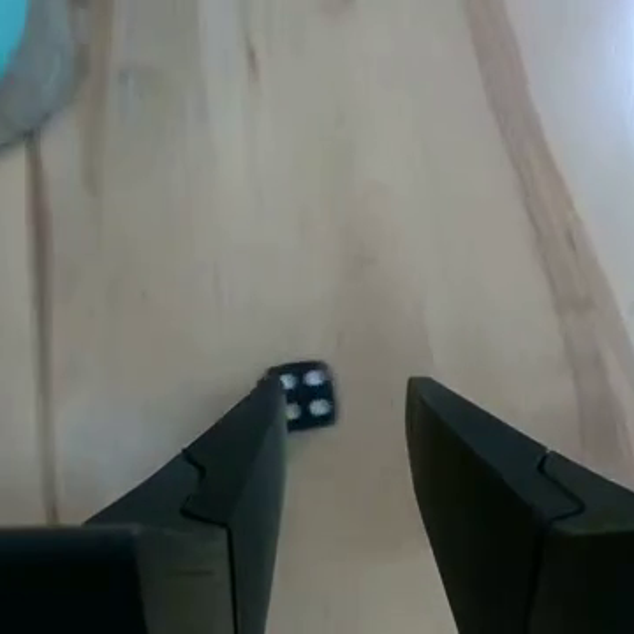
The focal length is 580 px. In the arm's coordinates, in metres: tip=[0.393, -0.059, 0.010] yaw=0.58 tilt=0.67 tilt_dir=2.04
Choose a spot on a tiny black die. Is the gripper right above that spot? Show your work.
Tiny black die: at (307, 400)
Spot straight below the gripper: (340, 426)
Gap right in the picture ≈ -0.009 m
Gap up in the picture ≈ 0.003 m
Picture right, in the arm's axes = (cos(yaw), sin(yaw)) = (cos(0.58), sin(0.58)) = (0.836, 0.548)
Picture up, in the arm's axes = (-sin(yaw), cos(yaw)) = (-0.548, 0.836)
Move = gap right × picture right + gap up × picture up = -0.009 × (0.836, 0.548) + 0.003 × (-0.548, 0.836) = (-0.009, -0.002) m
Goal = tip + move = (0.393, -0.059) + (-0.009, -0.002) = (0.384, -0.061) m
Length of the move = √((-0.009)² + (-0.002)²) = 0.009 m
Lined up (within 0.02 m)? 0.009 < 0.02, so yes
